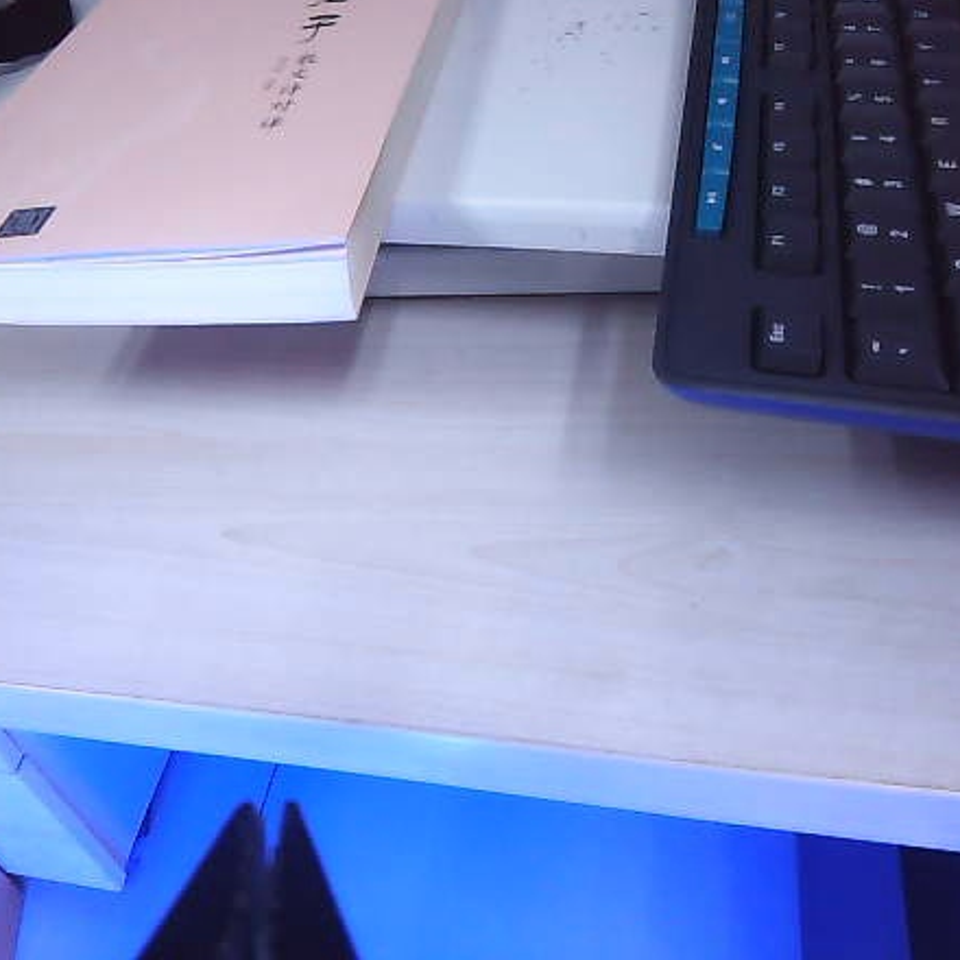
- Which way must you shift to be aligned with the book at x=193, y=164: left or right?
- Left, that's it.
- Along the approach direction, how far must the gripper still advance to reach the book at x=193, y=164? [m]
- I'd say 0.236 meters.
